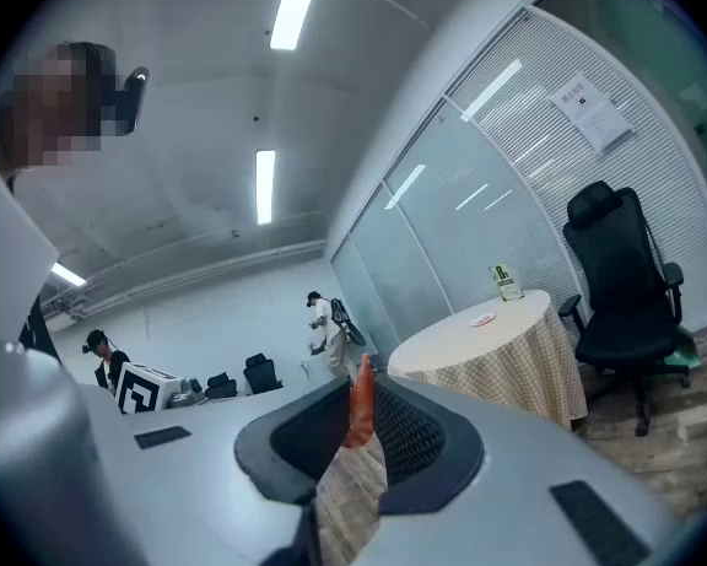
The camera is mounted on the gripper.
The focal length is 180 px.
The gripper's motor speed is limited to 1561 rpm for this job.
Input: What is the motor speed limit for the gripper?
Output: 1561 rpm
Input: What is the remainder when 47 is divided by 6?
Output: It is 5
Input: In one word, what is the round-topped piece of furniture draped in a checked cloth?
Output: Table
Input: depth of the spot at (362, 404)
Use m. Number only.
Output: 0.10
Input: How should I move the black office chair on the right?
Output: Hold it by the backrest or armrests and roll it slowly on its wheels.
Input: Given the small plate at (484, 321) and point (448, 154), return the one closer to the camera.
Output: small plate at (484, 321)
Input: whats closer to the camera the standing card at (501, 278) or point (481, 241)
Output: standing card at (501, 278)
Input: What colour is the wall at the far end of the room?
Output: The far wall is white.
